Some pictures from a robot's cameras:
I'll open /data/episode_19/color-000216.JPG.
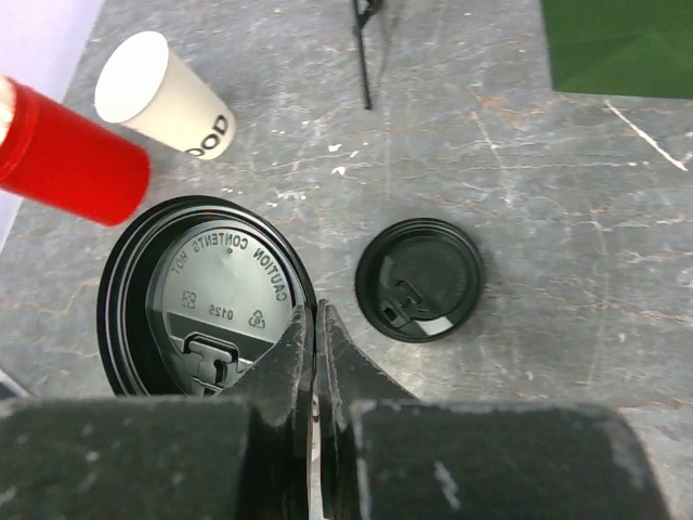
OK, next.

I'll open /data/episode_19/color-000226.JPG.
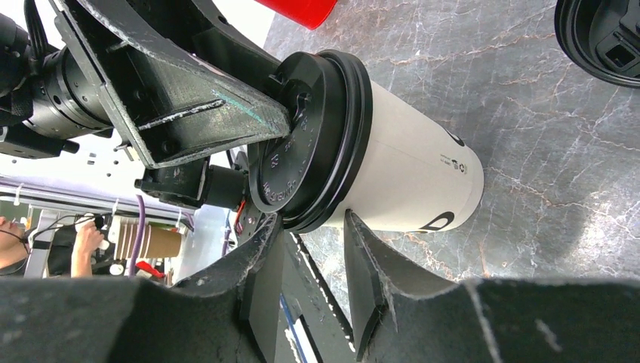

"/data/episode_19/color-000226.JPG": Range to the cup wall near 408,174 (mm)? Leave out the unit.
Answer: 147
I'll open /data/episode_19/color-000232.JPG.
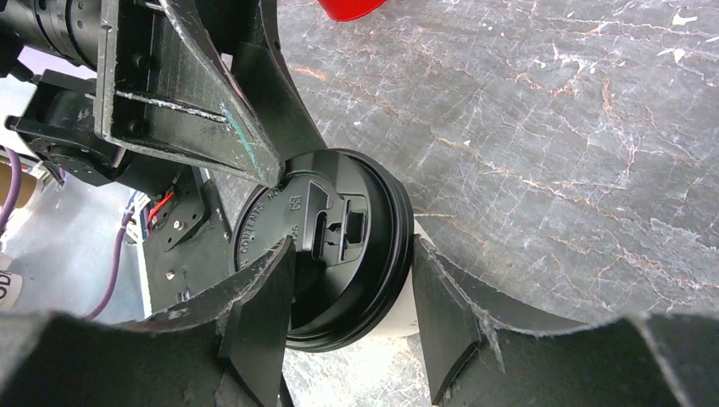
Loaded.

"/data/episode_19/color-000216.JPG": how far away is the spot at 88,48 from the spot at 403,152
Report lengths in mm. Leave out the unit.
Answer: 564
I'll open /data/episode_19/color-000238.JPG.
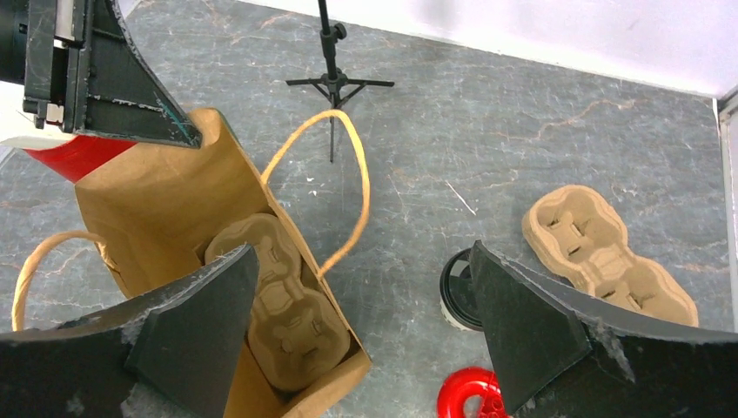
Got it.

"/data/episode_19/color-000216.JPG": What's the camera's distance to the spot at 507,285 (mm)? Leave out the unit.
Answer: 325
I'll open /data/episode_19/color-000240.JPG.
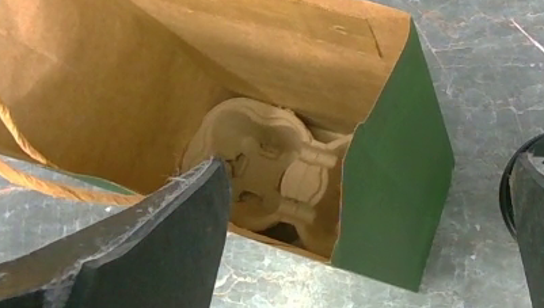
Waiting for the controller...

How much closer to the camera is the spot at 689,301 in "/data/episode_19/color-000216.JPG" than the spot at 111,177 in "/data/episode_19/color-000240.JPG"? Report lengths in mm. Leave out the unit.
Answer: 154
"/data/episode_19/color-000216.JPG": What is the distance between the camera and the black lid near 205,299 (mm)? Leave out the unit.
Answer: 170
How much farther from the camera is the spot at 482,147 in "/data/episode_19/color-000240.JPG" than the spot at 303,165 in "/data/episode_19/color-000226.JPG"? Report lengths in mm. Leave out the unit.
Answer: 348
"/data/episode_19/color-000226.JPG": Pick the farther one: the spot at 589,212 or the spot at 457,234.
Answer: spot at 457,234
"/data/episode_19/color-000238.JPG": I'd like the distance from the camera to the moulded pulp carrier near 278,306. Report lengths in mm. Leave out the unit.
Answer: 440
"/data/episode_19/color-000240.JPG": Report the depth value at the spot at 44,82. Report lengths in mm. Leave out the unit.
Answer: 353
